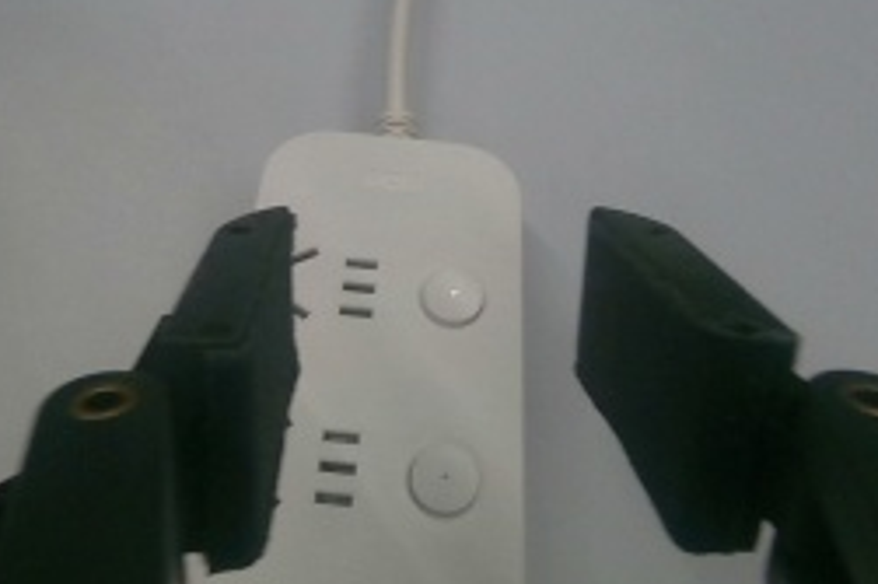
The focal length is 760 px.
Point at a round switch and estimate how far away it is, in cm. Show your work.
Location: (445, 470)
Edge pixels: (444, 445), (444, 515)
Size in the image = 515 - 445 = 70 px
Physical size: about 1.4 cm
Depth = focal length * physical size / size in the image = 760 * 1.4 / 70 = 15.2 cm
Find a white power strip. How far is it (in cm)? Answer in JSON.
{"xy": [397, 557], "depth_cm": 14.9}
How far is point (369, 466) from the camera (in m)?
0.159
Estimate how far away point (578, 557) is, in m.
0.180
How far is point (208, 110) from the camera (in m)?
0.250
